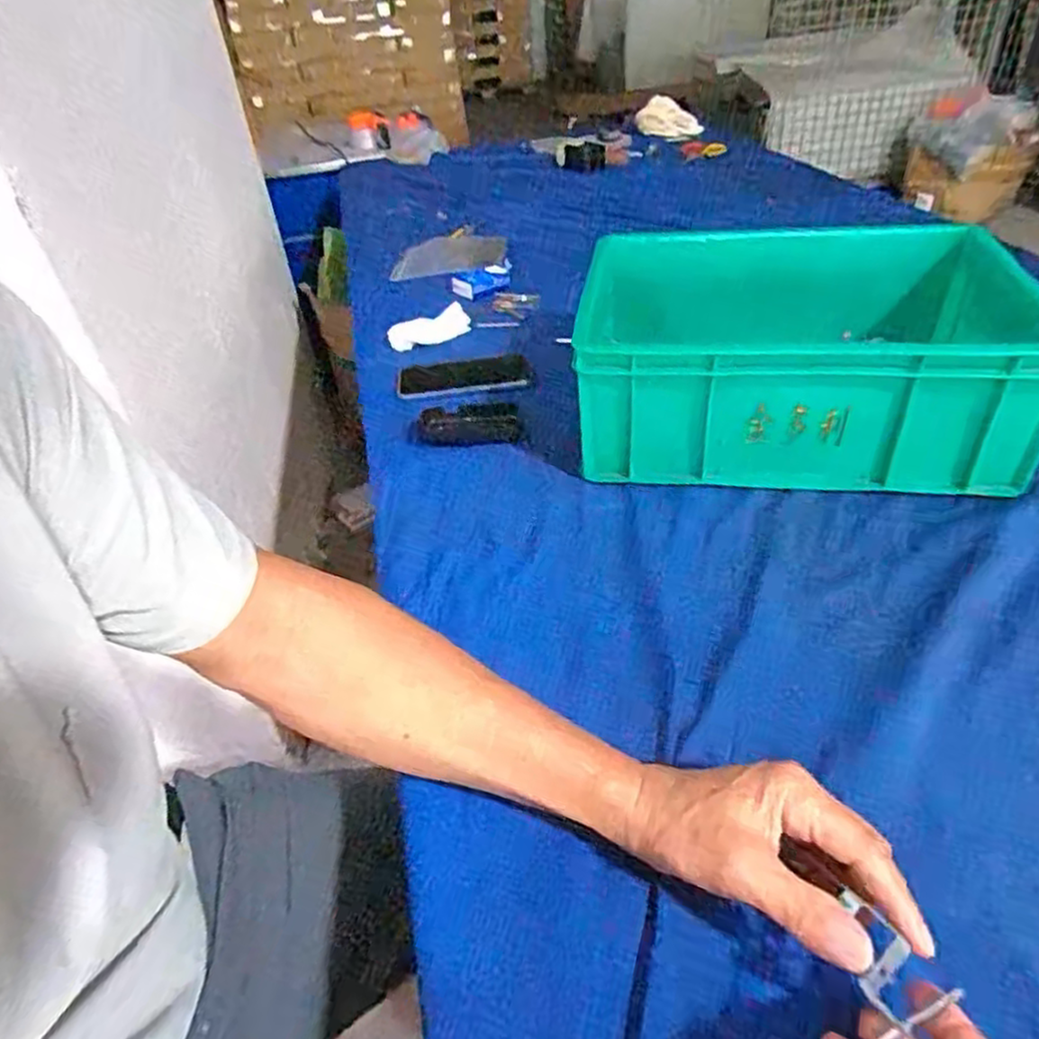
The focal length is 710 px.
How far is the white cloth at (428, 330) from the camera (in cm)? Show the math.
Opposite edges: (389, 345), (468, 315)
Real span ≈ 11.8 cm
Span in the image = √((468 − 389)² + (345 − 315)²) = 85 px
Depth = focal length × real span ÷ span in the image = 710 × 11.8 ÷ 85 = 98.6 cm
